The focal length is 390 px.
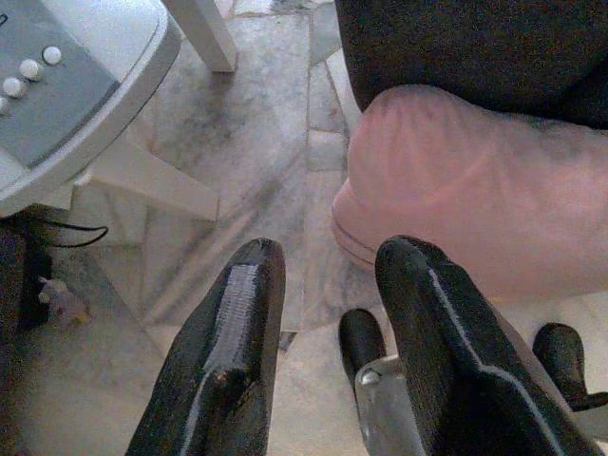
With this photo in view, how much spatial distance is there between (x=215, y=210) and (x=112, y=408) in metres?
0.393

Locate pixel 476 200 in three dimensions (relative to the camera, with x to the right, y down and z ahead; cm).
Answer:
(15.3, -2.6, 34.4)

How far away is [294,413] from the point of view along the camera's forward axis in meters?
0.619

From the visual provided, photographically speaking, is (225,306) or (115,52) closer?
(225,306)

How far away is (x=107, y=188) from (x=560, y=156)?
41.3cm

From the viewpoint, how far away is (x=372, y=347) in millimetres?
575

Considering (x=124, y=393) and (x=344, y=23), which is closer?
(x=344, y=23)

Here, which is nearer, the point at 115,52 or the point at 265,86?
the point at 115,52

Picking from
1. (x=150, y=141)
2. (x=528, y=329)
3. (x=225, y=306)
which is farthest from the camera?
(x=150, y=141)

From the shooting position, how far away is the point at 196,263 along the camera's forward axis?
2.213ft

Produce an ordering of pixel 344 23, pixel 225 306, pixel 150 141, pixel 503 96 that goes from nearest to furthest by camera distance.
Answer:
pixel 225 306 → pixel 344 23 → pixel 503 96 → pixel 150 141

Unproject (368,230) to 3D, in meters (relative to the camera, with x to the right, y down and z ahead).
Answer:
(0.068, 0.001, 0.432)

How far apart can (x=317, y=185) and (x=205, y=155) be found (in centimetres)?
21.6

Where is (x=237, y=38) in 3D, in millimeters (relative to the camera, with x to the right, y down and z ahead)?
(-135, -368, 726)

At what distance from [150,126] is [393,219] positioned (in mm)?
540

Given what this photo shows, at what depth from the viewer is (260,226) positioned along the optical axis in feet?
2.197

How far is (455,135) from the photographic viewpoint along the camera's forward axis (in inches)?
12.87

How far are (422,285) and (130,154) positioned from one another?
380 mm

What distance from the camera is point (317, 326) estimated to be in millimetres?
636

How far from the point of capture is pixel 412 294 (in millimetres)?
77

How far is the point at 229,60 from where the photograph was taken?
0.684m

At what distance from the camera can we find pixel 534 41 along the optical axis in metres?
0.268

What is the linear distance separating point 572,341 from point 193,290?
2.014 ft
